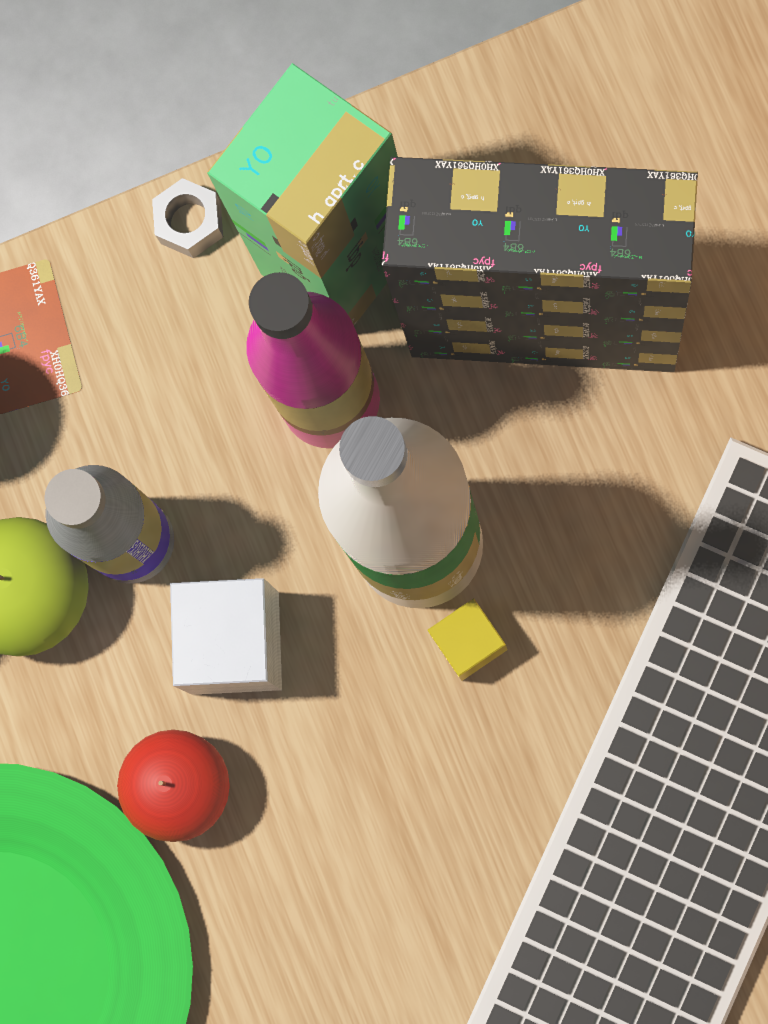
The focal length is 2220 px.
Calculate the distance from the bottle seen at (309, 360) to the box seen at (540, 262). (in m) -> 0.13 m
Please report the distance between the lens and the cube seen at (467, 639). (in m) -> 1.26 m
Determine whether the box seen at (540, 262) is positioned at a distance of less than 3 m from the camera. Return a boolean. -> True
